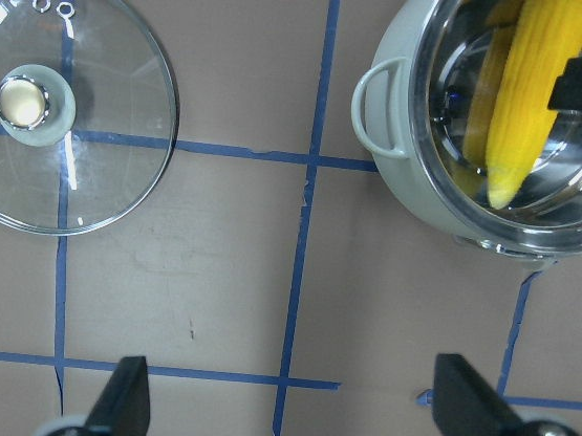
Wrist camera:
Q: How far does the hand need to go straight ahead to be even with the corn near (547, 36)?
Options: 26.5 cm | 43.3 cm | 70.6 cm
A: 26.5 cm
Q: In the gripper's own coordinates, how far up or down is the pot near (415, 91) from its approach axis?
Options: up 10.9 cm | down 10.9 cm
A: up 10.9 cm
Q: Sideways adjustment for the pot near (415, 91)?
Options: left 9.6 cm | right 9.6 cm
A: right 9.6 cm
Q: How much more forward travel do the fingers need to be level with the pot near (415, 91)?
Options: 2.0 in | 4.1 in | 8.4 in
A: 8.4 in
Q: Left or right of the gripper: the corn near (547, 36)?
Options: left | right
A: right
